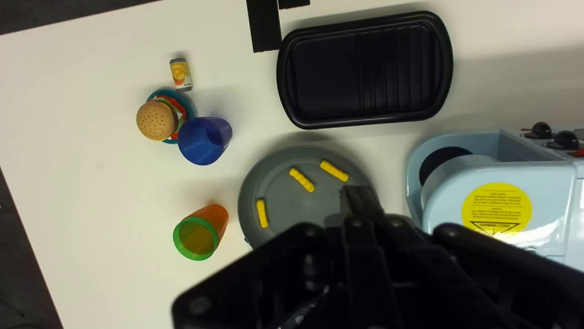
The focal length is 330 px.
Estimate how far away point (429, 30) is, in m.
0.481
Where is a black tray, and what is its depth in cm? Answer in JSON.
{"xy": [365, 73], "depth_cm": 52.3}
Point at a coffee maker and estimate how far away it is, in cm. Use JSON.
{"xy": [548, 196], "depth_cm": 33.5}
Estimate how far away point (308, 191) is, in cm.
60.3
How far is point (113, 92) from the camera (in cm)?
63.2
